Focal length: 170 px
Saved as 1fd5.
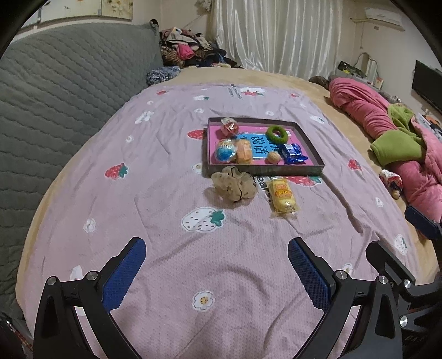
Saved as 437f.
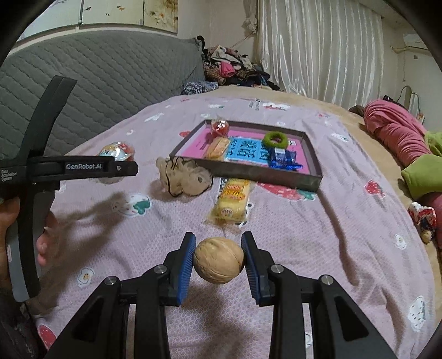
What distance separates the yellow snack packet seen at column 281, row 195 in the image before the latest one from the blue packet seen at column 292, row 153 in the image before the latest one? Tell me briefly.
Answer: I'd say 16.1 cm.
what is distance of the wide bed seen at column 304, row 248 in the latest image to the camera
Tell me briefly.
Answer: That's 18.4 cm.
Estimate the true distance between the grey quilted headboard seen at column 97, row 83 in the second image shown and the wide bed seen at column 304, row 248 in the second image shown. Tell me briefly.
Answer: Somewhere around 91.2 cm.
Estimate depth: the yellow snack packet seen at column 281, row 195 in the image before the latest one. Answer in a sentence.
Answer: The camera is 31.3 cm from the yellow snack packet seen at column 281, row 195 in the image before the latest one.
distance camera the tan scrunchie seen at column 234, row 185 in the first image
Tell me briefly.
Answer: It's 29.3 cm away.
